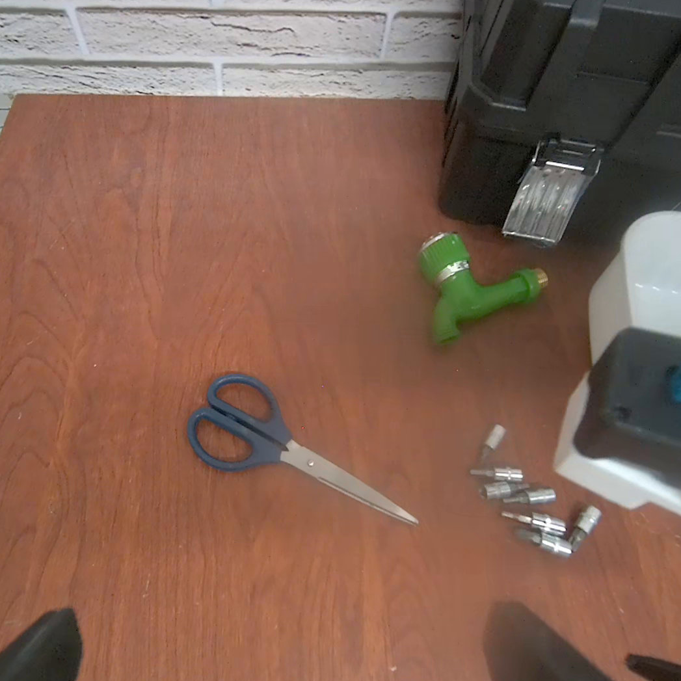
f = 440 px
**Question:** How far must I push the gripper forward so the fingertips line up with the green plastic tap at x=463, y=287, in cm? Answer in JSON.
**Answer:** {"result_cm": 27.5}

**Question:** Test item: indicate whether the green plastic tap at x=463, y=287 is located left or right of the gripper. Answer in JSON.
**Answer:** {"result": "right"}

